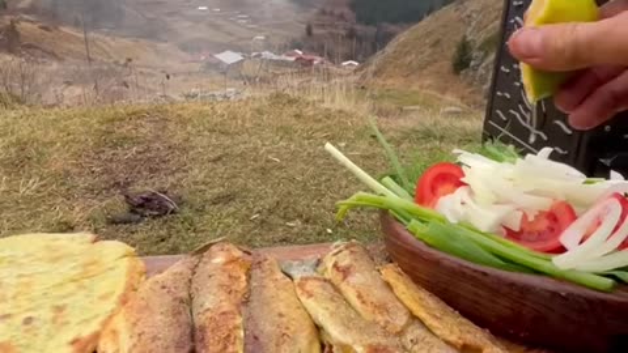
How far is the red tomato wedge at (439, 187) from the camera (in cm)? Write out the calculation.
Endpoints: (414, 200), (460, 166)
True size: about 5.3 cm
Size in the image = sqrt((460 - 414)^2 + (200 - 166)^2) = 57 px
Focal length: about 430 px
Distance = focal length * true size / size in the image = 430 * 5.3 / 57 = 40.0 cm
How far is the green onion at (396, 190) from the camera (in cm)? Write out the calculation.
Endpoints: (382, 177), (411, 200)
True size: about 3.6 cm
Size in the image = sqrt((411 - 382)^2 + (200 - 177)^2) = 37 px
Distance = focal length * true size / size in the image = 430 * 3.6 / 37 = 41.8 cm
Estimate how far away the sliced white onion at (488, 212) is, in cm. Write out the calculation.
Endpoints: (466, 188), (515, 208)
True size: about 4.5 cm
Size in the image = sqrt((515 - 466)^2 + (208 - 188)^2) = 53 px
Distance = focal length * true size / size in the image = 430 * 4.5 / 53 = 36.5 cm
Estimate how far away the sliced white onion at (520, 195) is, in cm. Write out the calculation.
Endpoints: (491, 184), (551, 204)
True size: about 5.4 cm
Size in the image = sqrt((551 - 491)^2 + (204 - 184)^2) = 63 px
Distance = focal length * true size / size in the image = 430 * 5.4 / 63 = 36.9 cm
